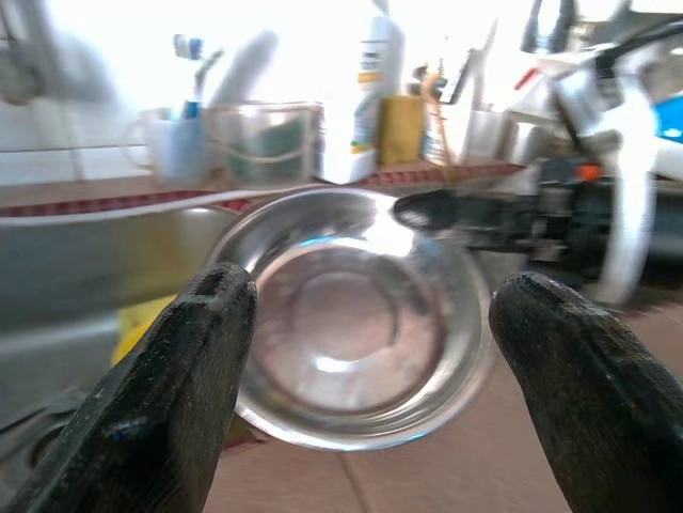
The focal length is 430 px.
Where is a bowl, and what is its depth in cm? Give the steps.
Pixel: (370, 353)
Endpoints: (333, 188), (379, 447)
Span in the image = √((379 - 333)² + (447 - 188)²) = 263 px
Real span ≈ 12.7 cm
Distance = focal length · real span / span in the image = 430 · 12.7 / 263 = 20.8 cm
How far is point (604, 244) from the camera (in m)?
0.193
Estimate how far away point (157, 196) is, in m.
0.478
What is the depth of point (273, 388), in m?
0.199
